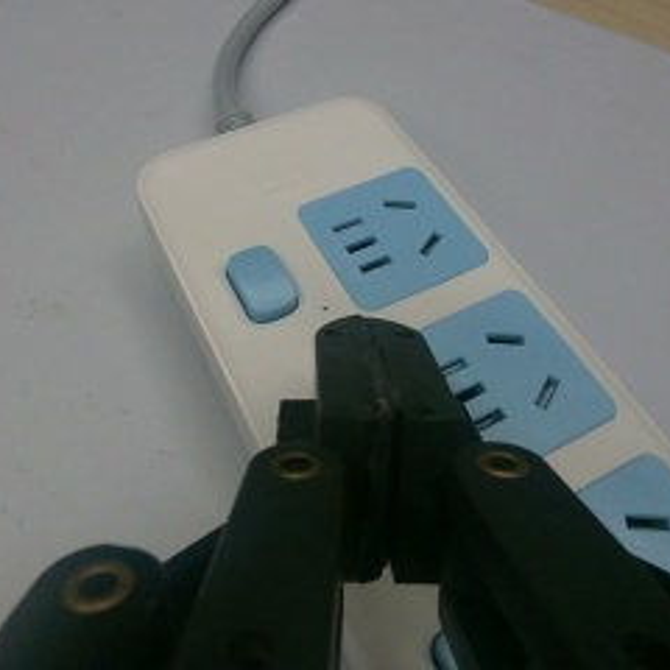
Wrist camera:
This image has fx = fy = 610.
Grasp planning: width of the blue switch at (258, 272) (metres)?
0.011 metres
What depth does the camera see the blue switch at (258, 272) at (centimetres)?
13.0 centimetres
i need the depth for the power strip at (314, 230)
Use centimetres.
13.9 centimetres
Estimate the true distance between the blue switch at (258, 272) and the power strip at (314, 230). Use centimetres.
1.8 centimetres
